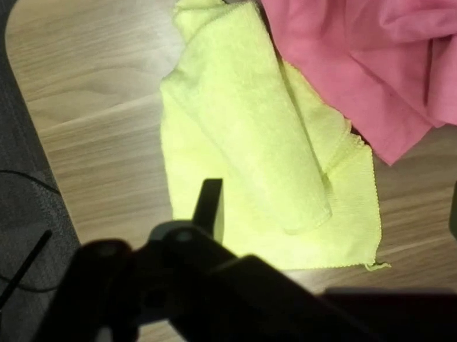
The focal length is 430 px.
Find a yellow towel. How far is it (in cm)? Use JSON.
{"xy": [253, 133], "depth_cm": 28.5}
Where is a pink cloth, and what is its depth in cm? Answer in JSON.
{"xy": [431, 15], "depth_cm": 27.3}
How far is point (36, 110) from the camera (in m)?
0.336
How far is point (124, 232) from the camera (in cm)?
34.9
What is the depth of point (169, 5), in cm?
31.9
